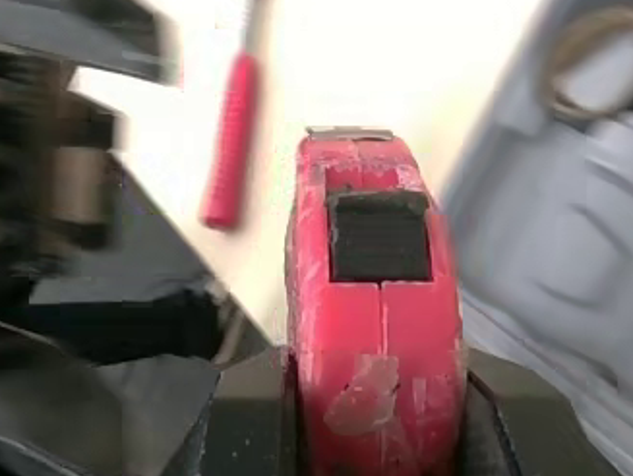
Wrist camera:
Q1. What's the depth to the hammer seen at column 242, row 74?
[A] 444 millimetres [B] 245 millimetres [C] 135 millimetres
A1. [A]

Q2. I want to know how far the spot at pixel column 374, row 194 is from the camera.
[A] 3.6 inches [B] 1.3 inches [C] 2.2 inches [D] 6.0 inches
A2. [A]

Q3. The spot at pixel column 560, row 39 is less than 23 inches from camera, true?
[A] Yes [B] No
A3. [A]

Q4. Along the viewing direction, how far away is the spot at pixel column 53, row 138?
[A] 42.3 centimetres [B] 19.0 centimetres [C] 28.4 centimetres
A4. [B]

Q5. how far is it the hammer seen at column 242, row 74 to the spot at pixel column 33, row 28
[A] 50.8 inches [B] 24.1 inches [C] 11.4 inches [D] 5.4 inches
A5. [C]

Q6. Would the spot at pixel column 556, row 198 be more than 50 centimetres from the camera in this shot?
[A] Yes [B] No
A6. [B]

